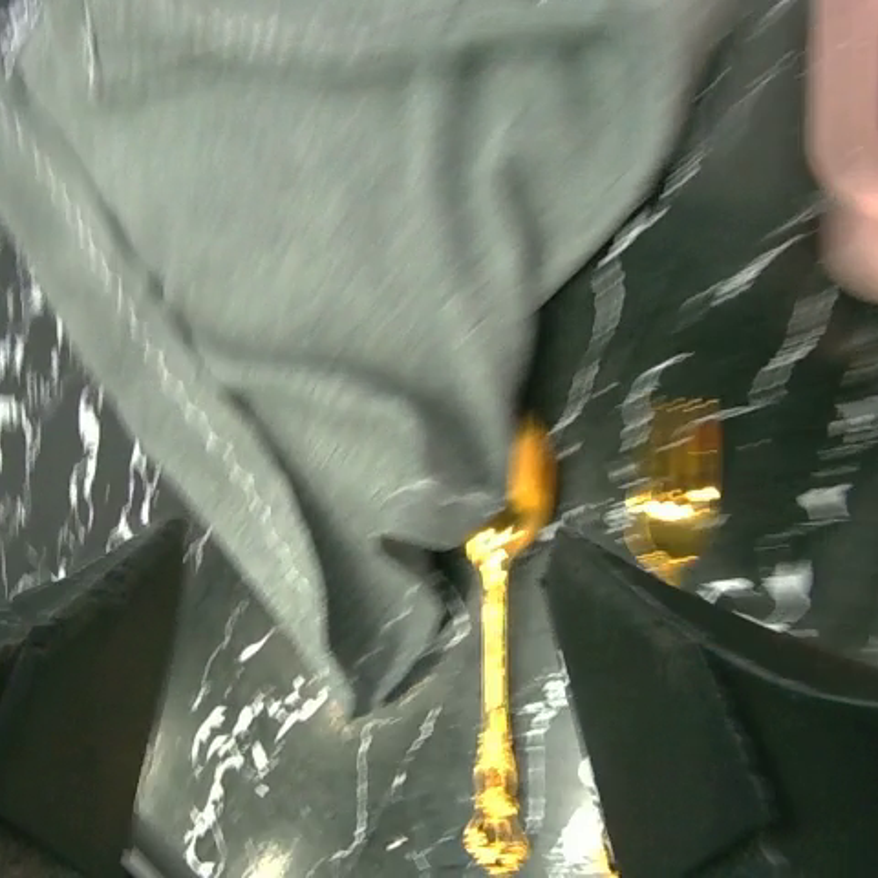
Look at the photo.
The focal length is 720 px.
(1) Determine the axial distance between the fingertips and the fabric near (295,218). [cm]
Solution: approximately 25.8 centimetres
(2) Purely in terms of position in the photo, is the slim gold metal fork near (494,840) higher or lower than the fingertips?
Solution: lower
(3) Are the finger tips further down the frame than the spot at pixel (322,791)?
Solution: no
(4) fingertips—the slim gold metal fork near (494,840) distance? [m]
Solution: approximately 0.226 metres
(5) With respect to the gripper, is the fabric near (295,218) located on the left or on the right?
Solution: left
